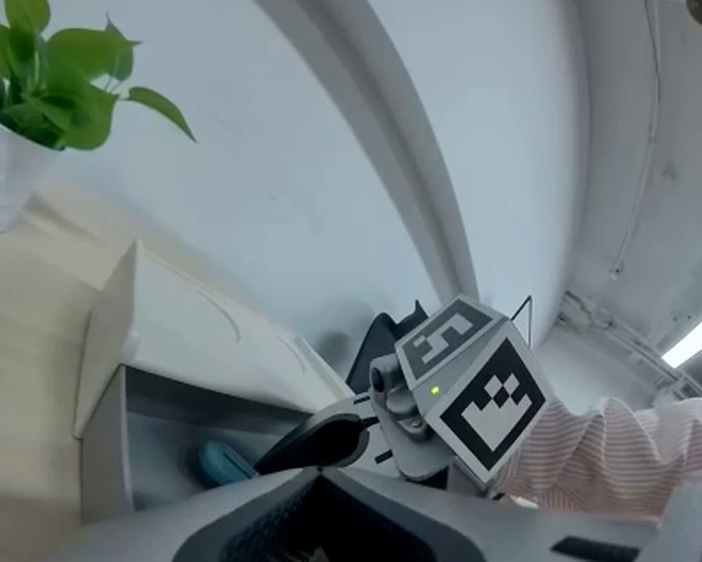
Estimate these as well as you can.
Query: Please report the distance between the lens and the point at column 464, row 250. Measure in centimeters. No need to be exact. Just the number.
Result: 126
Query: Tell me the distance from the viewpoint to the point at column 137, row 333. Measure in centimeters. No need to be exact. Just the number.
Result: 11
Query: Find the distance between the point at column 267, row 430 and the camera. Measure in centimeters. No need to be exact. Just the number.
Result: 23
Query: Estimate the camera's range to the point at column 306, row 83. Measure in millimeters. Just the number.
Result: 687
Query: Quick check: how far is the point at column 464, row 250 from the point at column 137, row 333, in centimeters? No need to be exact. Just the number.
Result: 133
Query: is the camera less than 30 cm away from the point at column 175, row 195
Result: nope
